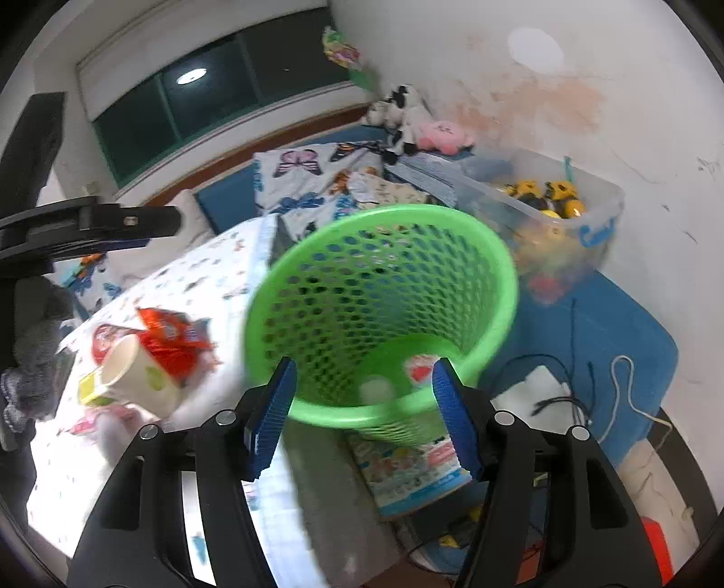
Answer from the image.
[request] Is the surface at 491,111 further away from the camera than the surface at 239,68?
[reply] nope
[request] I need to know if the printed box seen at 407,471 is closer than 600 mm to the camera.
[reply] yep
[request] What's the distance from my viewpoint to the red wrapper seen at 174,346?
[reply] 268 mm
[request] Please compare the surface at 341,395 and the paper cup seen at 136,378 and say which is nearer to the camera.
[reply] the paper cup seen at 136,378
